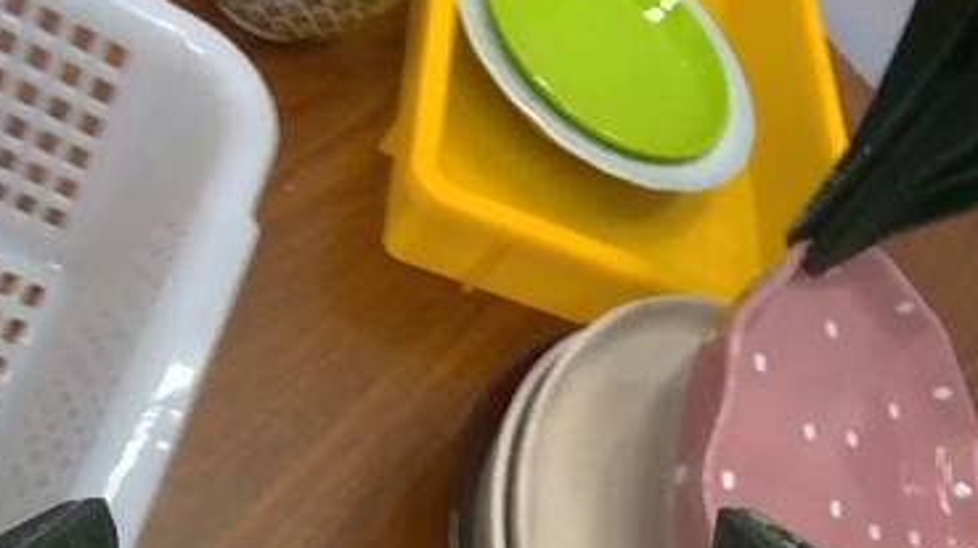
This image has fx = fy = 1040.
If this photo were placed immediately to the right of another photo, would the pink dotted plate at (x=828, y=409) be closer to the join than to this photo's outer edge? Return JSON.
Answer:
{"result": "no"}
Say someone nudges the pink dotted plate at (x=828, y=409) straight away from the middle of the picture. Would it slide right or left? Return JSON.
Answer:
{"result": "right"}
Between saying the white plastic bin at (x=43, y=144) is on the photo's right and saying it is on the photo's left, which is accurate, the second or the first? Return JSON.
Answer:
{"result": "the second"}
